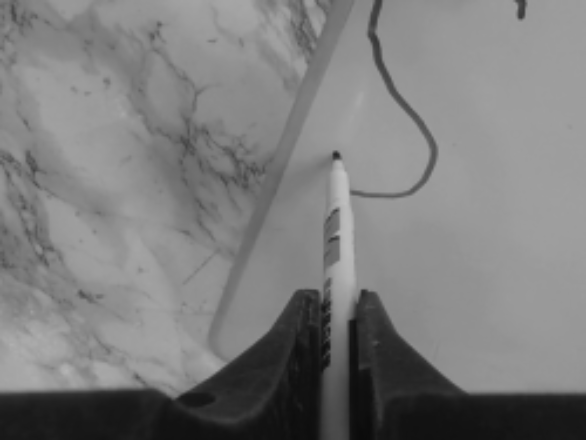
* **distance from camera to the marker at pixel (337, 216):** 16.4 centimeters.
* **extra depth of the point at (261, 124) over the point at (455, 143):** 17.0 centimeters.
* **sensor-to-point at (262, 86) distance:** 36.4 centimeters.
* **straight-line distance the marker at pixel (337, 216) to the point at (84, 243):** 21.7 centimeters.
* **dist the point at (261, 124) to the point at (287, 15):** 8.7 centimeters.
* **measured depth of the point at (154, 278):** 33.1 centimeters.
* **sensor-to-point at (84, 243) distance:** 32.8 centimeters.
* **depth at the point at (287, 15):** 37.7 centimeters.
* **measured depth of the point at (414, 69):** 17.3 centimeters.
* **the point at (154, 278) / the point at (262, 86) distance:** 15.0 centimeters.
